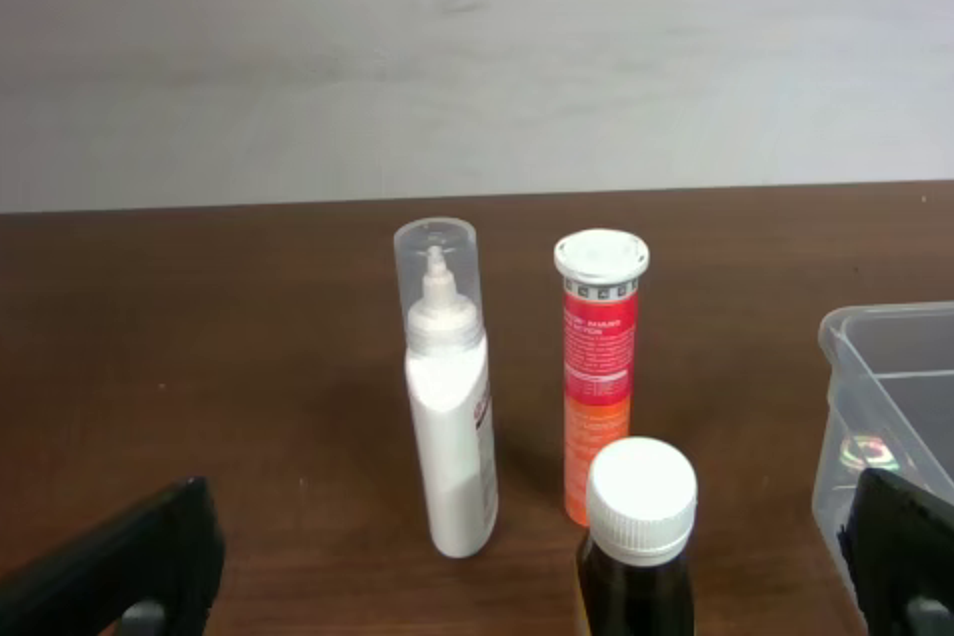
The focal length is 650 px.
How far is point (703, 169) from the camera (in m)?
0.621
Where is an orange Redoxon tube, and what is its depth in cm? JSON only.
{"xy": [603, 257], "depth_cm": 23.5}
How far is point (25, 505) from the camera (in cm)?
31.7
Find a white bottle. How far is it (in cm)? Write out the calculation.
Position in the image: (447, 357)
Edges: (409, 391), (487, 385)
Size in pixels = sqrt((487 - 409)^2 + (391 - 385)^2) = 78 px
Real size: about 2.9 cm
Depth = focal length * real size / size in pixels = 650 * 2.9 / 78 = 24.2 cm
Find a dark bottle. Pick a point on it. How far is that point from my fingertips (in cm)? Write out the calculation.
Where the fingertips would meet: at (533, 507), depth: about 9.5 cm
Dark bottle: at (643, 485), depth: about 17.5 cm
Ahead = object depth - fingertip depth = 17.5 - 9.5 = 8.0 cm
Right of the fingertips: about 2.9 cm
Down from the fingertips: about 2.2 cm
Distance = sqrt(ahead^2 + right^2 + down^2) = sqrt(8.0^2 + 2.9^2 + 2.2^2) = 8.8 cm
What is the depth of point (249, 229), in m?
0.581
